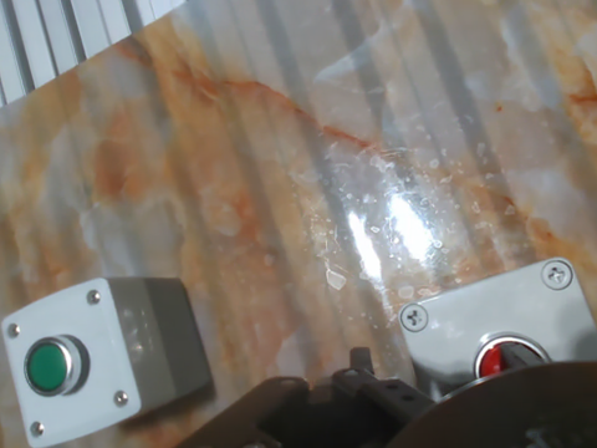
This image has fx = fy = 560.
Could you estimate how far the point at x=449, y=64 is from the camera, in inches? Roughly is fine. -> 13 inches
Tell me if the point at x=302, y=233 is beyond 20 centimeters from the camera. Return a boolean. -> true
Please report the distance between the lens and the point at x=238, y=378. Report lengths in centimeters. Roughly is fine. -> 35 centimeters
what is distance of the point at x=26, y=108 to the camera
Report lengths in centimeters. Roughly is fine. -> 42 centimeters
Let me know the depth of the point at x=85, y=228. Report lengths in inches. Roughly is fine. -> 15 inches
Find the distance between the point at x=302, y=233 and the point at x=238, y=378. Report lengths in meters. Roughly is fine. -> 0.10 meters
